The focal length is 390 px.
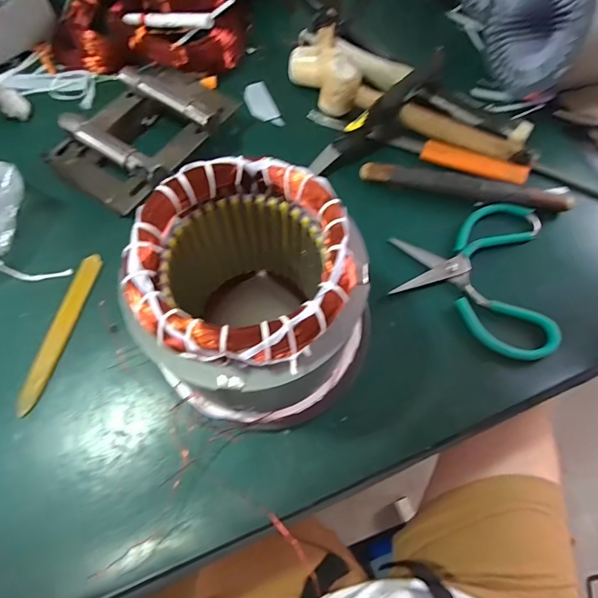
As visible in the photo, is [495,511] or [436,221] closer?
[436,221]

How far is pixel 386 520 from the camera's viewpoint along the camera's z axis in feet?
3.295

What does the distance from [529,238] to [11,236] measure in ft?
1.843

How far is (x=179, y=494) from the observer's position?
0.331m

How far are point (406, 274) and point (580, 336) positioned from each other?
18.9 centimetres

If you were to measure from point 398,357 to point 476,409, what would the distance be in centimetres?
8.3

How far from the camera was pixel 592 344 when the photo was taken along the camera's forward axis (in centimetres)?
40.0

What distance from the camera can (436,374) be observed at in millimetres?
373

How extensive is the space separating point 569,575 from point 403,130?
1.874 ft

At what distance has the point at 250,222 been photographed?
0.352 meters

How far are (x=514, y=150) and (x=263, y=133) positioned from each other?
30.2cm

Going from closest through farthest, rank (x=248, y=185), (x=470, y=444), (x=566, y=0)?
(x=248, y=185), (x=566, y=0), (x=470, y=444)

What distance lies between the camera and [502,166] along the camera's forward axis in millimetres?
451

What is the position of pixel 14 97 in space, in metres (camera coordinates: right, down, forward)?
(-0.358, -0.254, 0.491)

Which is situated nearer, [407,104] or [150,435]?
[150,435]

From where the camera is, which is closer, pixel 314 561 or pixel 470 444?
pixel 314 561

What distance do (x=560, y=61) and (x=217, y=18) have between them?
1.407 feet

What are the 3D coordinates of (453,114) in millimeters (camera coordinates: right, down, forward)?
(192, -229, 485)

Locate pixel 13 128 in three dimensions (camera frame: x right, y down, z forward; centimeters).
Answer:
(-37.1, -22.2, 50.7)

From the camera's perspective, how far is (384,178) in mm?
450

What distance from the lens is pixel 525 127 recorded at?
46.3cm

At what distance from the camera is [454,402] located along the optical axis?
0.362 metres

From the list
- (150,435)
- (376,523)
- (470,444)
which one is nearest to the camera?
(150,435)
